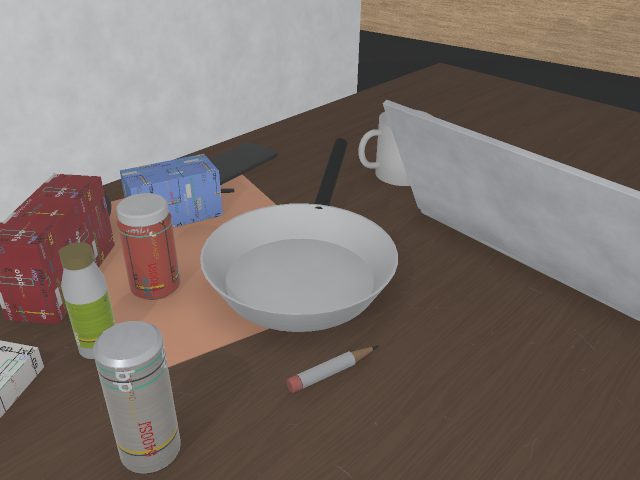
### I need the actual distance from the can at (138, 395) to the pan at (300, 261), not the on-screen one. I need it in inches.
About 13.9 inches.

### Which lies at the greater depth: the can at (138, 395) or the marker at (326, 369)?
The marker.

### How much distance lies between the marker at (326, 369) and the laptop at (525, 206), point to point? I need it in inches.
About 11.8 inches.

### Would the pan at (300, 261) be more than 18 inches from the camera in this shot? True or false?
True.

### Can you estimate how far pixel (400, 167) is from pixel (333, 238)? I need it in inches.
About 8.3 inches.

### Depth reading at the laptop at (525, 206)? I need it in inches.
About 27.4 inches.

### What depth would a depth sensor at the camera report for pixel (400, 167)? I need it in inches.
About 38.0 inches.

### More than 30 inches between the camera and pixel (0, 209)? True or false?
True.

